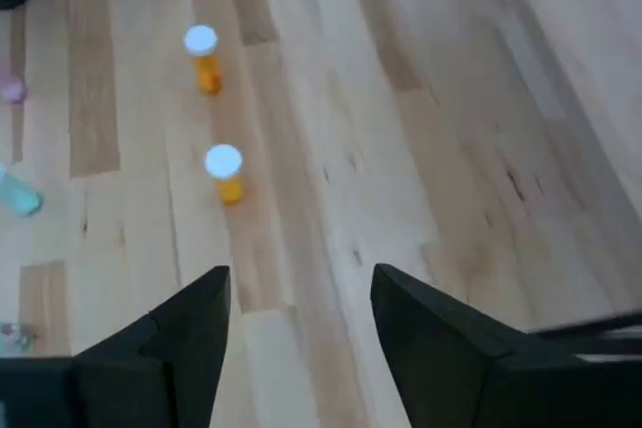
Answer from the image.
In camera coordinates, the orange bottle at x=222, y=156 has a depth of 28.3cm.
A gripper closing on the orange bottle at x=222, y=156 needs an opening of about 2.1cm.
